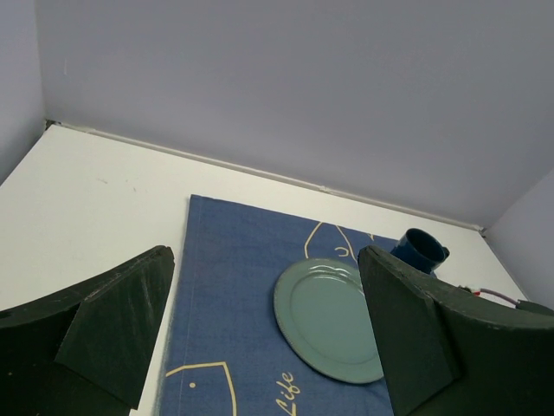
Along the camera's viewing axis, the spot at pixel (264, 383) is 42.7 cm out.
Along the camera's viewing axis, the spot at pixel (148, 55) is 61.2 cm out.
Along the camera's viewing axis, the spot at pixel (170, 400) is 37.5 cm out.
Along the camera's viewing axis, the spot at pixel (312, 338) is 50.0 cm out.
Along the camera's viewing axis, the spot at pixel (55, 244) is 46.4 cm out.
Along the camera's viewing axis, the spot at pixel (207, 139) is 73.0 cm out.
